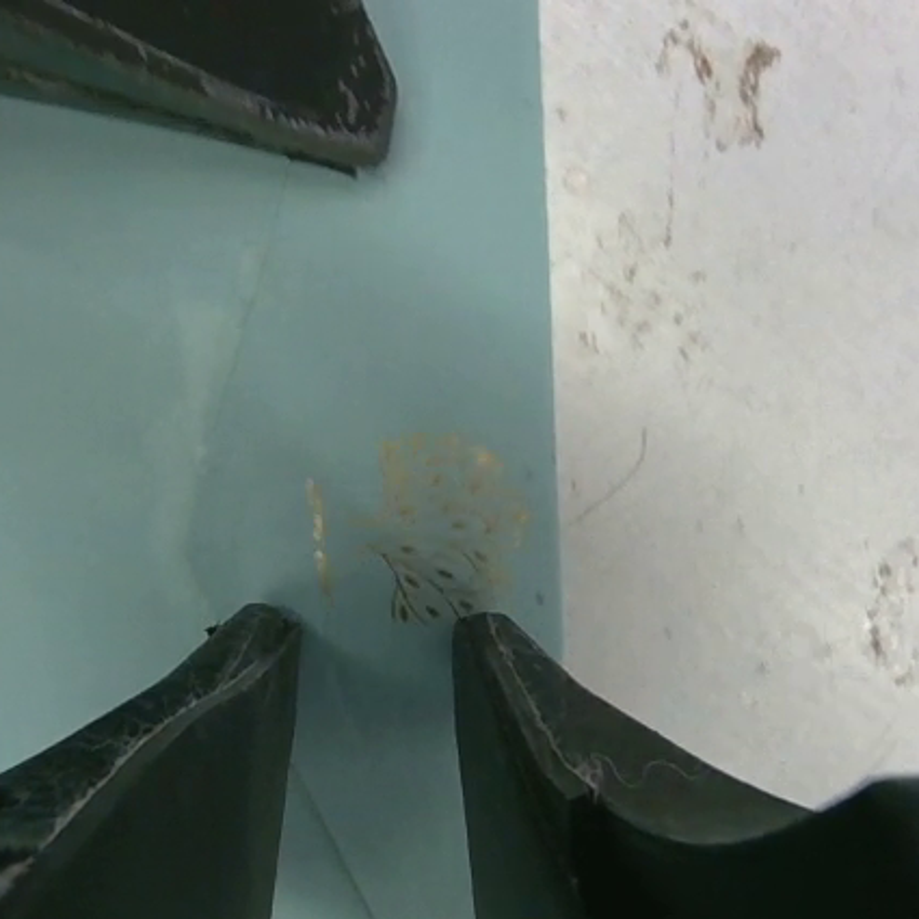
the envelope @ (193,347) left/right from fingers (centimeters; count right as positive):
-3
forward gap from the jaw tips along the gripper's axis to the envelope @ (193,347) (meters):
0.03
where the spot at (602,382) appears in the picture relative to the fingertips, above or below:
above
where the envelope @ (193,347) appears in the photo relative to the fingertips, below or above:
above
